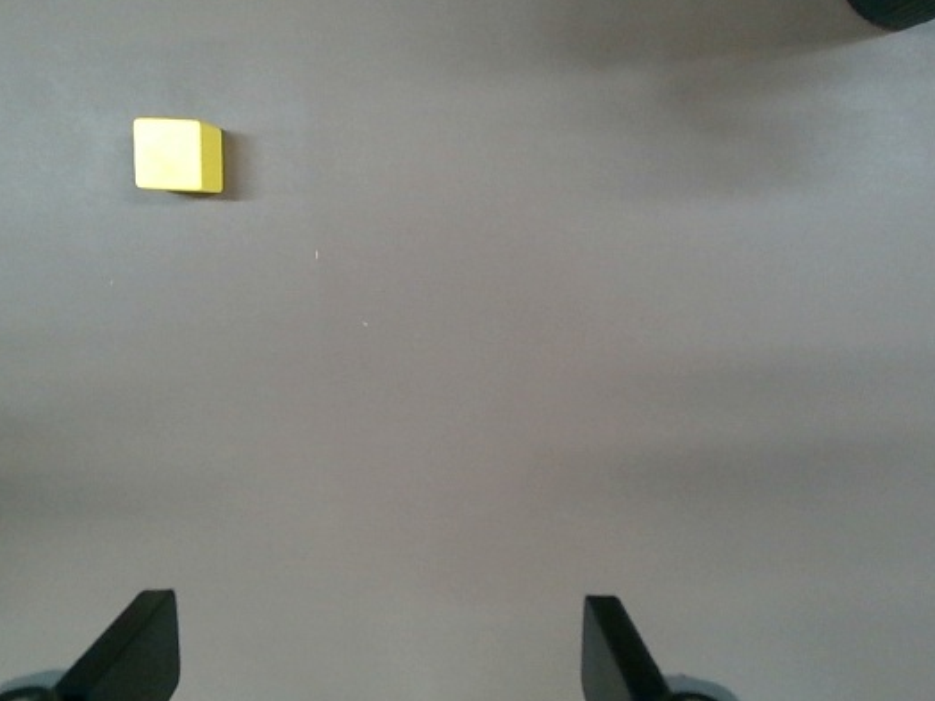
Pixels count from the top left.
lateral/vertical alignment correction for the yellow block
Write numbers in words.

Left: seventeen centimetres / up: seventeen centimetres

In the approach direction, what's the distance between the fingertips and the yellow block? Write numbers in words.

Thirty-six centimetres

